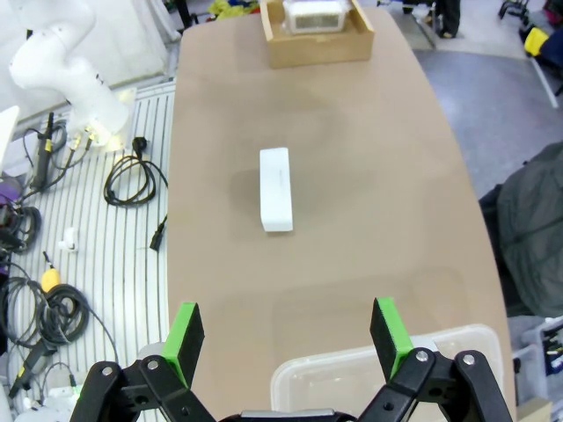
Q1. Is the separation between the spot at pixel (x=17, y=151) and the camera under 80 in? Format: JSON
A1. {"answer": true}

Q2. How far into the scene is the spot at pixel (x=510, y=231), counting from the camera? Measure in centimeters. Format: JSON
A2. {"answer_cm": 60.2}

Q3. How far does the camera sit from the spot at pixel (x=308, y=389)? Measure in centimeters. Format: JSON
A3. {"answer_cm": 45.7}

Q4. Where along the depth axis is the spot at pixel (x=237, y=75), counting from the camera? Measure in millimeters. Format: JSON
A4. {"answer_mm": 696}

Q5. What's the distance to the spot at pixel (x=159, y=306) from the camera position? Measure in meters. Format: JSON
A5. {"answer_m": 0.651}

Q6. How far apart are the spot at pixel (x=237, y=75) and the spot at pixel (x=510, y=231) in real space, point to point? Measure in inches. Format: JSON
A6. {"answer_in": 28.7}

